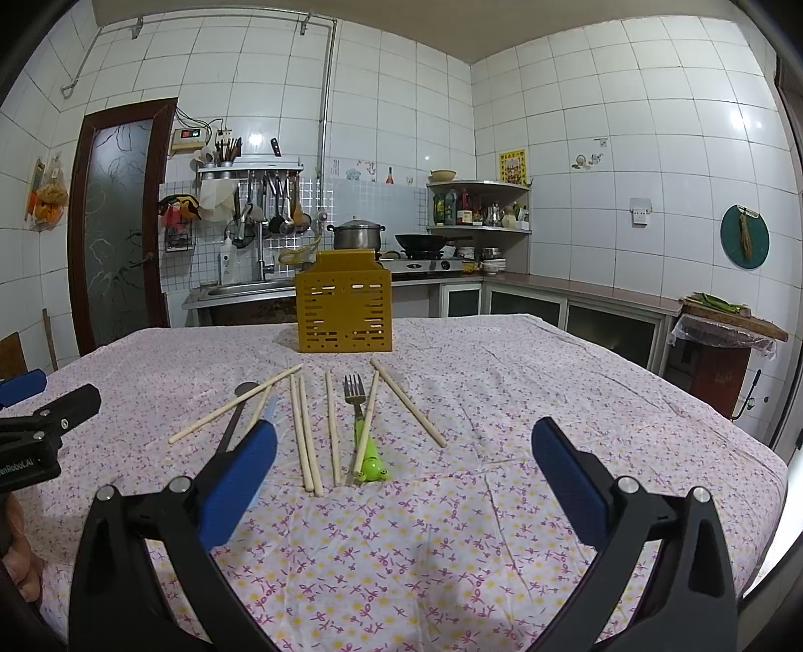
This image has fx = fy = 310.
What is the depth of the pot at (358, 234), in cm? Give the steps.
Physical span: about 23.2 cm
Opposite edges: (333, 232), (379, 236)
Span in pixels = sqrt((379 - 333)^2 + (236 - 232)^2) = 46 px
Distance = focal length * physical span / span in pixels = 310 * 23.2 / 46 = 156.3 cm
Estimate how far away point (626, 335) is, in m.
1.10
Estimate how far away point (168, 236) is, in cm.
110.3
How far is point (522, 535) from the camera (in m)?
0.15
